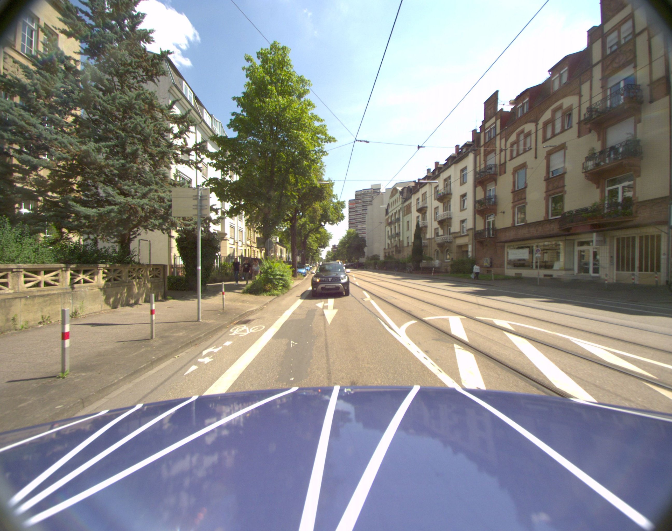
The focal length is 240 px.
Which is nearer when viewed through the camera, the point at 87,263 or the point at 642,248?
the point at 87,263

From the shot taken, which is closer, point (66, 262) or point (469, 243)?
point (66, 262)

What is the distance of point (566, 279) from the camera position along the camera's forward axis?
58.8 feet

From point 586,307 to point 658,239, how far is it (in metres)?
10.8

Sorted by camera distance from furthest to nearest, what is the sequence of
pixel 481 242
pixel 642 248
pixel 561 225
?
pixel 481 242 → pixel 561 225 → pixel 642 248

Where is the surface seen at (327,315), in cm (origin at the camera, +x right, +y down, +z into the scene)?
(-31, 154, 766)

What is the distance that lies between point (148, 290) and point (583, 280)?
25.8 meters

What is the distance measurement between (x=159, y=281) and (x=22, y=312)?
443 cm

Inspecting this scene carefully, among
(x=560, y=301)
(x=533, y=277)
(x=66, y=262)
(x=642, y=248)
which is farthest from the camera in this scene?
(x=533, y=277)

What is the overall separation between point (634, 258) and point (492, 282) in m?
7.68

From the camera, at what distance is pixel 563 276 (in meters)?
18.4

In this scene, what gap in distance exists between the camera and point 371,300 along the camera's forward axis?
33.1 feet

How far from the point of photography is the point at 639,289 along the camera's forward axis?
12948 mm

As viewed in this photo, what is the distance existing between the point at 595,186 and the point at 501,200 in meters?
8.77

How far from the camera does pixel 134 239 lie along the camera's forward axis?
1037 cm

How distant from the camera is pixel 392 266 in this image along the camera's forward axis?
48913mm

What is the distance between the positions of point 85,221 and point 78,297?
203 centimetres

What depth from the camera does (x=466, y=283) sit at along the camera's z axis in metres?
20.2

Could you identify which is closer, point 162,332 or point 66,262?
point 162,332

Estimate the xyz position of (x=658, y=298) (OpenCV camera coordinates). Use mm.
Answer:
(14168, 1349, 10420)

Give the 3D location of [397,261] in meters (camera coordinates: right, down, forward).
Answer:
(12.58, -1.46, 49.00)

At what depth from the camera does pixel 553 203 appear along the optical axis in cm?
2026

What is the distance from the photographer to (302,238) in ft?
114
